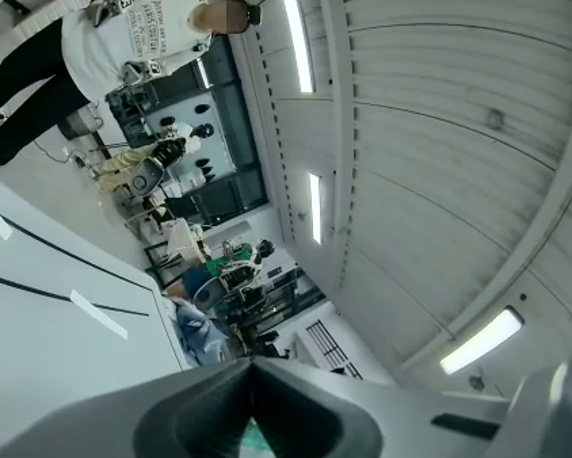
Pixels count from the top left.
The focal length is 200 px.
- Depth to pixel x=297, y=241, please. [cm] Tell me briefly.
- Measured from the camera, pixel x=297, y=241 is 488.8 centimetres away.
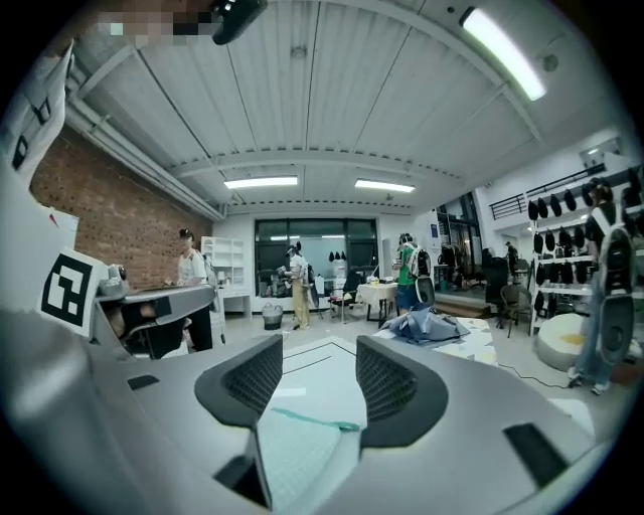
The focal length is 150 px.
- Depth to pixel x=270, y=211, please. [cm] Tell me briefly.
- Measured from the camera, pixel x=270, y=211 is 368.9 centimetres away.
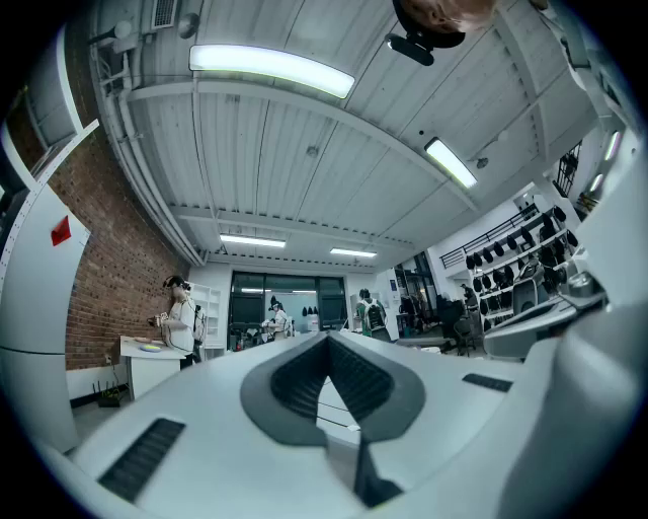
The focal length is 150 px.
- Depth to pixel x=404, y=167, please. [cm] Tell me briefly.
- Measured from the camera, pixel x=404, y=167 is 178.4 centimetres away.
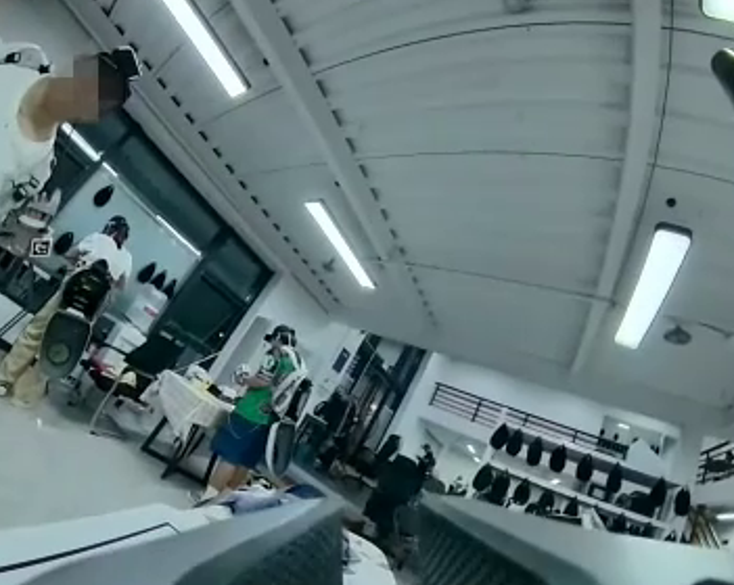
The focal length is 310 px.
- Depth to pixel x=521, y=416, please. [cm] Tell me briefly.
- Measured from the camera, pixel x=521, y=416 is 469.4 centimetres away.
